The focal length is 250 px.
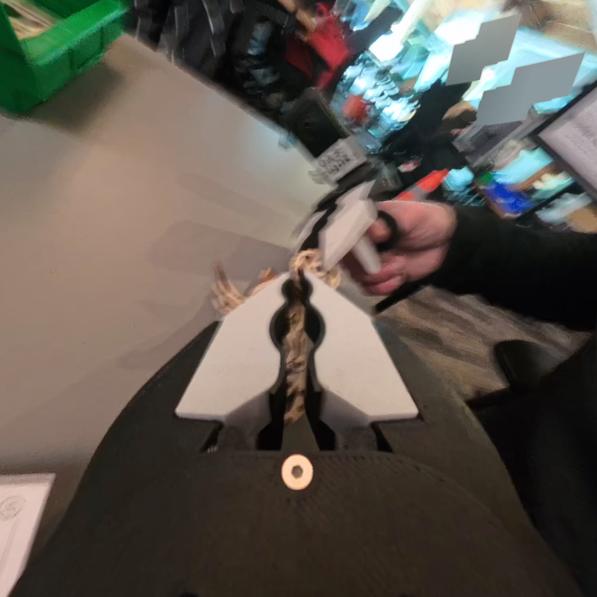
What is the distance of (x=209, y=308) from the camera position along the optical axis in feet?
0.66

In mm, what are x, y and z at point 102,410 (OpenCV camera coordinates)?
(-106, 60, 135)

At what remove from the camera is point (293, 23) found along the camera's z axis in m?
1.08

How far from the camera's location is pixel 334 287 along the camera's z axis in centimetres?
15.4

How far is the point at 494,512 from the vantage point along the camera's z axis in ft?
0.15

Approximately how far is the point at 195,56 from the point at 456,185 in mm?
2344

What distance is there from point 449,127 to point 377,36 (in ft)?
3.05

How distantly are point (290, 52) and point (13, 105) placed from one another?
181.7 cm

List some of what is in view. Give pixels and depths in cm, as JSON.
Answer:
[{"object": "grey table", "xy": [113, 226], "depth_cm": 19.1}, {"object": "green bin", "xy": [48, 54], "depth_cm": 17.6}, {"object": "white sheet", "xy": [19, 516], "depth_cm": 8.7}]

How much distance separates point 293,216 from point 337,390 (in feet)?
0.98

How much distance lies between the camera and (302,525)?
43 mm

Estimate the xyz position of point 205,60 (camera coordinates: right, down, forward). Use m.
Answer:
(-0.373, -0.957, 1.006)

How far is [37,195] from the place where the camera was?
0.17 meters

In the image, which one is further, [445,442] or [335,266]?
[335,266]

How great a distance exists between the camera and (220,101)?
0.40 meters

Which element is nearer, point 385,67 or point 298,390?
point 298,390

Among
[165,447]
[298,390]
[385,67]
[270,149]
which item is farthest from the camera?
[385,67]

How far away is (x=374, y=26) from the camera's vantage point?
1483 millimetres
